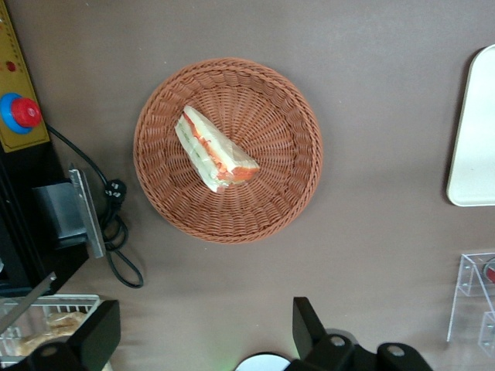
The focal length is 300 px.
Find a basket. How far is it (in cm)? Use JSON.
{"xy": [287, 203], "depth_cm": 50.5}
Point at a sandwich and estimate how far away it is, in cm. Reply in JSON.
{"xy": [215, 151], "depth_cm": 42.2}
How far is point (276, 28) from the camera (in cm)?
45.9
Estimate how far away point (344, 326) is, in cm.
62.3
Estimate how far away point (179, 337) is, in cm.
63.9
